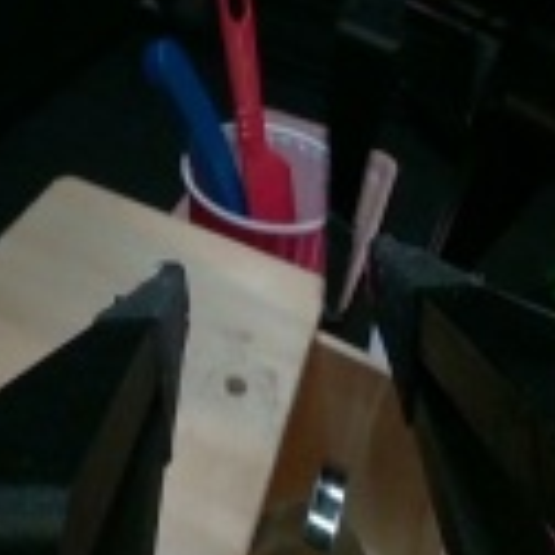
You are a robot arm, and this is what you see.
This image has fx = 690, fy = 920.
[request] Now find how far pixel column 222, row 420 is from pixel column 513, row 539. Measure in centimetres. Roughly is fine.
[reply] 17 centimetres
[request] How far back from the lens is pixel column 257, row 90? Measure in centimetres. Roughly is fine.
[reply] 41 centimetres
[request] Distance, pixel column 521, row 442 to pixel column 121, row 222? Measure in centimetres. Roughly is fine.
[reply] 27 centimetres
[request] Give the depth of pixel column 521, row 442 relative to the camera. Measure in centimetres. Roughly is fine.
[reply] 9 centimetres
[request] Where along the depth axis is pixel column 513, row 539, counting from the camera? Measure in centimetres. Roughly is fine.
[reply] 11 centimetres
